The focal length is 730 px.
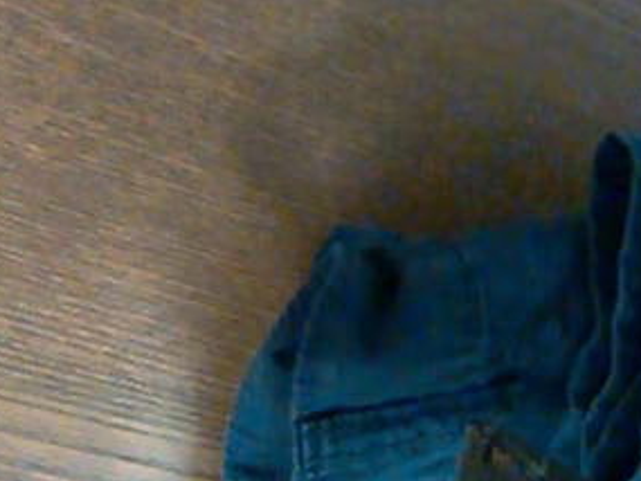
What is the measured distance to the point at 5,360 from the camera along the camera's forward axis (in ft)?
0.55

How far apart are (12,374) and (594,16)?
18.1 cm

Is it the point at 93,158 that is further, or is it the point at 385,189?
the point at 385,189

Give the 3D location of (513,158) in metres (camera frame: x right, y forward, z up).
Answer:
(0.051, 0.211, 0.022)

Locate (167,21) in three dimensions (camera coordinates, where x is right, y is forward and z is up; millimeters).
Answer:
(-37, 173, 54)

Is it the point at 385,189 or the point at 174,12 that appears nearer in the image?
the point at 174,12

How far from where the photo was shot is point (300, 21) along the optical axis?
7.30 inches

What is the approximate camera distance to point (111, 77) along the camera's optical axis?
170 millimetres

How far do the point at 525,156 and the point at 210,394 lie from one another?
10.6 centimetres

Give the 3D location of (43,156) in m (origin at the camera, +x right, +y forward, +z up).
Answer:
(-0.066, 0.166, 0.020)

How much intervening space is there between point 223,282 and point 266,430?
3.7 centimetres

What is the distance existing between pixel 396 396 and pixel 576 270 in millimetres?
55

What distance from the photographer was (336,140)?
192 millimetres

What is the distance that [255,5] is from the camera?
181mm

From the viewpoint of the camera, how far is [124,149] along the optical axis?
0.567 feet

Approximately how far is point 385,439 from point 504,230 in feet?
0.20

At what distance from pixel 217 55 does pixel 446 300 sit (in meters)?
0.08

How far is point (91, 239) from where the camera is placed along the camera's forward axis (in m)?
0.17

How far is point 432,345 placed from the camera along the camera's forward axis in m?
0.18

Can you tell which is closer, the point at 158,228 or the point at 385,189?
the point at 158,228

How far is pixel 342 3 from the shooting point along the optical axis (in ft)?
0.62
